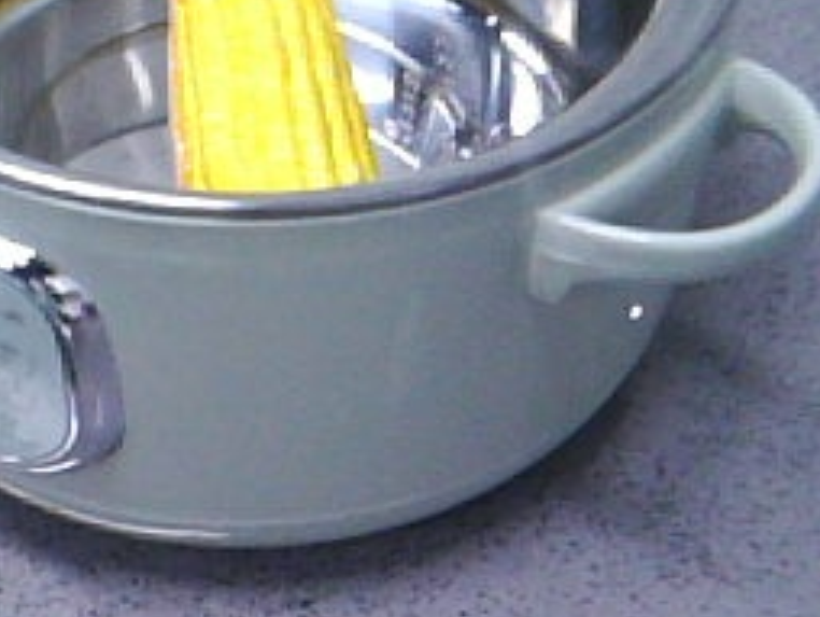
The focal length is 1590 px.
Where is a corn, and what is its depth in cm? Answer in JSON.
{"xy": [272, 117], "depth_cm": 38.4}
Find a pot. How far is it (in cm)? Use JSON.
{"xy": [163, 360], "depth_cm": 33.6}
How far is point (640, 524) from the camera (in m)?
0.42
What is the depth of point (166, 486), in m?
0.37
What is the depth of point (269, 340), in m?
0.33
